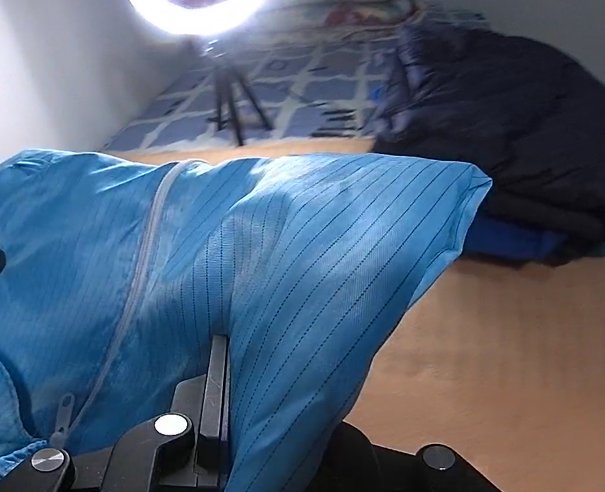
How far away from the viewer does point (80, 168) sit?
0.167m

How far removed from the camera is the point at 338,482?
6.4cm

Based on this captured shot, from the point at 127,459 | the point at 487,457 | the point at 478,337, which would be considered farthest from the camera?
the point at 478,337

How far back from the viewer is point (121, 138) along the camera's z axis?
858 millimetres

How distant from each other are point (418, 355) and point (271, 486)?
0.333m

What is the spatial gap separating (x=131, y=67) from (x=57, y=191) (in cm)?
89.1

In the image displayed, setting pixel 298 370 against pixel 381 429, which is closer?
pixel 298 370

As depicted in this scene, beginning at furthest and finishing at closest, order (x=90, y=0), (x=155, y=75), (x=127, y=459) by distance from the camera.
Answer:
(x=155, y=75) > (x=90, y=0) > (x=127, y=459)

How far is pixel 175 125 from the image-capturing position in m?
0.849

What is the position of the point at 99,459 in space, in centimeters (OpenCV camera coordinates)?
(-3.9, 4.4, 6.5)

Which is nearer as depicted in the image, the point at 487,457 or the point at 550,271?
the point at 487,457

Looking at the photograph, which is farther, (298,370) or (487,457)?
(487,457)

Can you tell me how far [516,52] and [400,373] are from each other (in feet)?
1.478

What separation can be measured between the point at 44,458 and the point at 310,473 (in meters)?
0.053

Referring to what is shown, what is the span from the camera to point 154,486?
0.058 m

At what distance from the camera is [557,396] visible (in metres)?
0.307

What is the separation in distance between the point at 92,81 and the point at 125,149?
181 mm

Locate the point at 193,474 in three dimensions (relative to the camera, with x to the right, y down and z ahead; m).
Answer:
(-0.020, 0.046, 0.068)

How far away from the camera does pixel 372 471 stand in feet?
0.219

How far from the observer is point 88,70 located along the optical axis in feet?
2.408

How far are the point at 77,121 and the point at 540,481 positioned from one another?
95.0 centimetres

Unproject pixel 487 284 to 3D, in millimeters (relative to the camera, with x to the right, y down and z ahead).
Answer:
(210, 43, 416)

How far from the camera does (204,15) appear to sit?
0.543 meters
